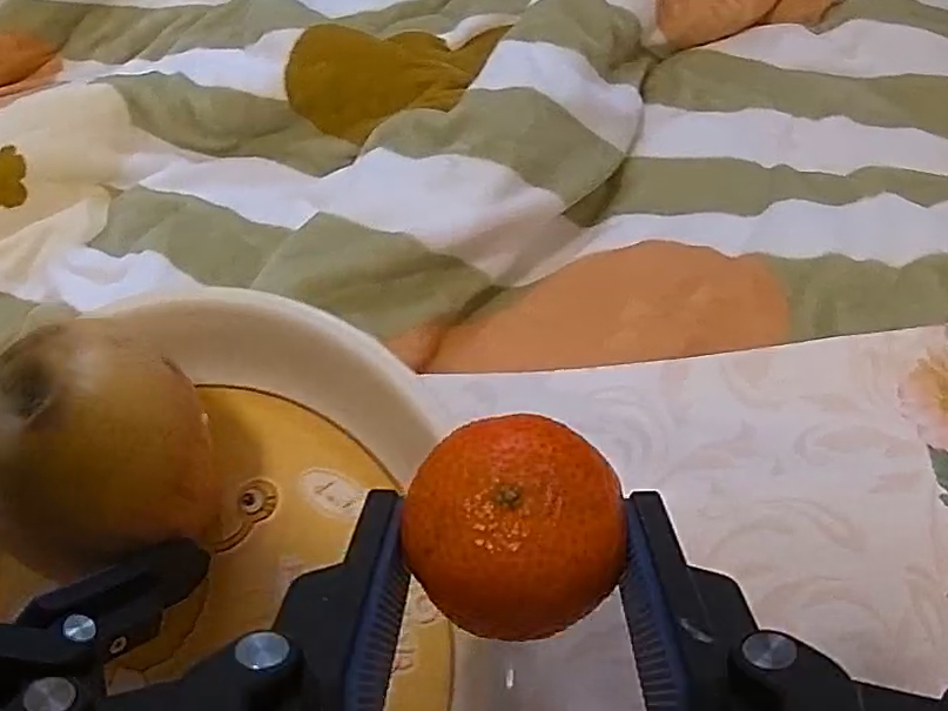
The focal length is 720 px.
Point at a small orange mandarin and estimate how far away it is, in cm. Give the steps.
Position in the image: (510, 508)
Endpoints: (512, 415), (512, 639)
Apparent span = 639 - 415 = 224 px
Actual span ≈ 3.5 cm
Distance = focal length × actual span / apparent span = 720 × 3.5 / 224 = 11.2 cm
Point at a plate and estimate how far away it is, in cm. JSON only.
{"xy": [321, 418], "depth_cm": 20.6}
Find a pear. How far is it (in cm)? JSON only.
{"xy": [86, 440], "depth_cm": 14.7}
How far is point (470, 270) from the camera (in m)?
0.429
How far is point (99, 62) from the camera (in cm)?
64.6
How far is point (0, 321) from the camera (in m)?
0.492
